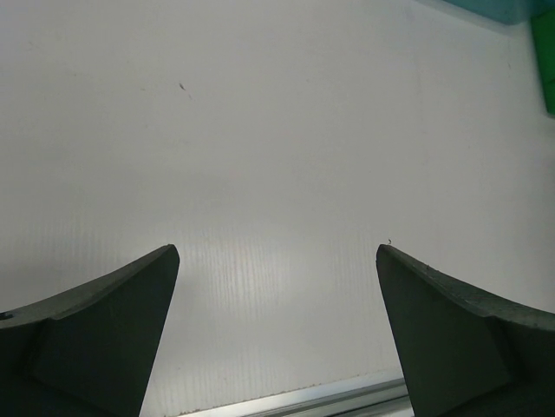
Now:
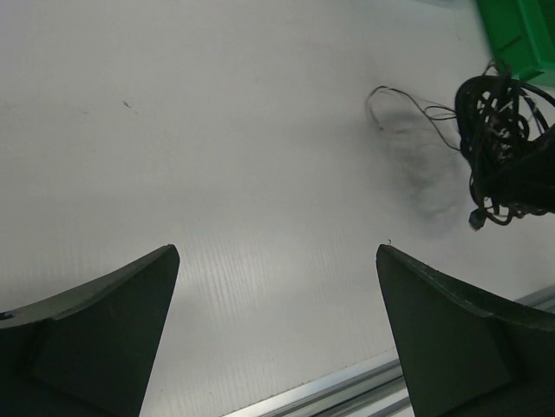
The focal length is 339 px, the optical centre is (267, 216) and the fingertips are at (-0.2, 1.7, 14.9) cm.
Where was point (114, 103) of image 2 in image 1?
[172, 85]
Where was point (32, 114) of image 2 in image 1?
[94, 84]
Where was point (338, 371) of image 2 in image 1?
[349, 378]
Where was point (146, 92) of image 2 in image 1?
[202, 78]
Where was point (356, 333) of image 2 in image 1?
[372, 343]
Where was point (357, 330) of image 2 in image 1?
[373, 340]
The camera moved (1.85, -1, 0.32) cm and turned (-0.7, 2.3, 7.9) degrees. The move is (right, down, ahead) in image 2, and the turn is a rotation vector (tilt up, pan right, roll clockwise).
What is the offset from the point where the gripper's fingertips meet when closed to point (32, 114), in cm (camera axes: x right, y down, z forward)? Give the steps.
Match in image 1: (94, 84)
Lens distortion: small
With the camera's turn undone = (94, 84) rotated by (0.7, -2.3, -7.9) degrees = (58, 103)
Disparity in x = 58 - 32 = 26 px
Pixels from centre = 58 - 267 = -209 px
Depth = (focal length * move right - pixels from centre * move ahead) / disparity = (339 * 1.85 - (-209) * 0.32) / 26 = (627.15 - (-66.88)) / 26 = 694.03 / 26 = 26.7 cm
Right of the camera ~ -18.3 cm
Down from the camera ~ -8.1 cm
Offset = (right, down, depth) - fingertips = (-18.3, -8.1, 26.7) - (-0.2, 1.7, 14.9) = (-18.1, -9.8, 11.8) cm
Between the fingers? no
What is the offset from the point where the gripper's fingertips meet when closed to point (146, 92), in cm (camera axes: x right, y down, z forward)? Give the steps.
Match in image 1: (202, 78)
Lens distortion: small
With the camera's turn undone = (202, 78) rotated by (0.7, -2.3, -7.9) degrees = (168, 83)
Disparity in x = 168 - 146 = 22 px
Pixels from centre = 168 - 267 = -99 px
Depth = (focal length * move right - pixels from centre * move ahead) / disparity = (339 * 1.85 - (-99) * 0.32) / 22 = (627.15 - (-31.68)) / 22 = 658.83 / 22 = 29.9 cm
Right of the camera = (x - centre x) * depth / focal length = (146 - 267) * 29.9 / 339 = -10.7 cm
Down from the camera = (y - centre y) * depth / focal length = (92 - 216) * 29.9 / 339 = -10.9 cm
Offset = (right, down, depth) - fingertips = (-10.7, -10.9, 29.9) - (-0.2, 1.7, 14.9) = (-10.5, -12.6, 15.0) cm
Between the fingers? no
